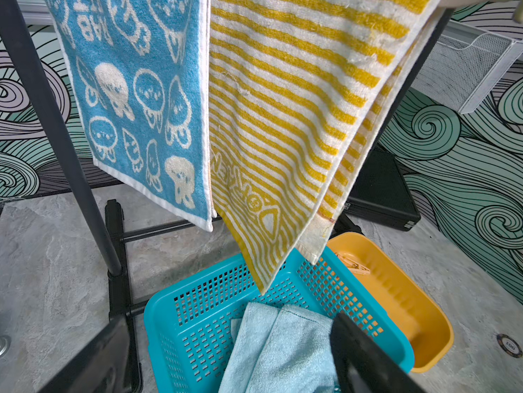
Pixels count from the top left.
How should I move — left/right, up/down — so the gripper aims at the pale-blue terry towel at x=134, y=39, in meters?
left by 0.091, then up by 0.104
Which side would I find the striped towel at x=317, y=39 on relative to my fingers, left or right?
right
Report the depth value at the pale-blue terry towel at x=134, y=39. Give it in meters. Digits only.
0.226
Up or down, and how much, to bring the fingers in line with the striped towel at x=317, y=39 in the wrist camera picture, in meters?
up by 0.101
Range to the striped towel at x=317, y=39, in meters? Digits only.
0.183
